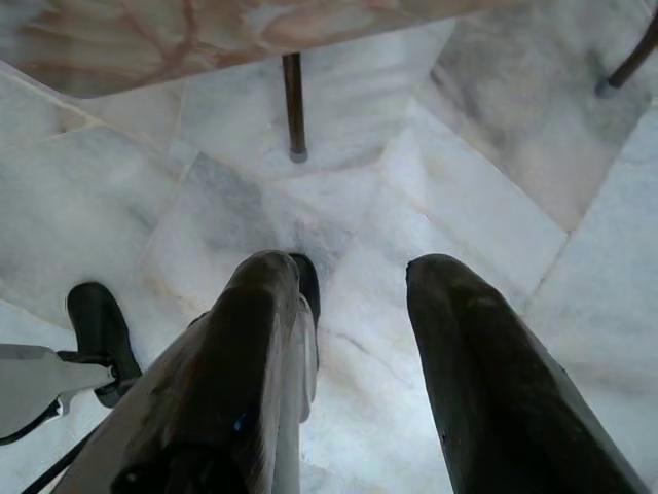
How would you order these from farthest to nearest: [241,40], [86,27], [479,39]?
1. [479,39]
2. [241,40]
3. [86,27]

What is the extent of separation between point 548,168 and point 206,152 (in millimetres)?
529

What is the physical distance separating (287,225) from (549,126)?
0.433 metres

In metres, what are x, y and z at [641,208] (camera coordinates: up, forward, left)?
(0.058, 0.649, -0.490)

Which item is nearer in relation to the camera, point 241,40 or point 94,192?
point 241,40

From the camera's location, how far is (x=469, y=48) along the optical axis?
0.630 m

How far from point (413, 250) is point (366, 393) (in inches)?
9.30

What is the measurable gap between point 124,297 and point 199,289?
11.8 cm

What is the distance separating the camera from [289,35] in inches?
13.03

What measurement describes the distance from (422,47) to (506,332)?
0.656 metres

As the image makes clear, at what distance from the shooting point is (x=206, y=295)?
0.647m

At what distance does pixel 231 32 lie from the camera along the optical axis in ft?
1.012

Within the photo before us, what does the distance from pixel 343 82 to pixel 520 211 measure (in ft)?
1.106

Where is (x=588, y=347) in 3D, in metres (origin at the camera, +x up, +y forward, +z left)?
(-0.162, 0.661, -0.414)

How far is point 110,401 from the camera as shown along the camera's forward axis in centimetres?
62.1

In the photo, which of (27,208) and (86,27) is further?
(27,208)

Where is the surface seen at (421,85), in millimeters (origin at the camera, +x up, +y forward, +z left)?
(242, 632, -141)

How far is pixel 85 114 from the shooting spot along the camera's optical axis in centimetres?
63.3

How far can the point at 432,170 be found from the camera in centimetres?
64.0

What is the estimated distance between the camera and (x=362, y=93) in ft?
2.072

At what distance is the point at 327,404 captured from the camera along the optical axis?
2.155 ft

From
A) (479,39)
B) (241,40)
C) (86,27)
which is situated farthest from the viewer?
(479,39)

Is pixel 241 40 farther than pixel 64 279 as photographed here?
No
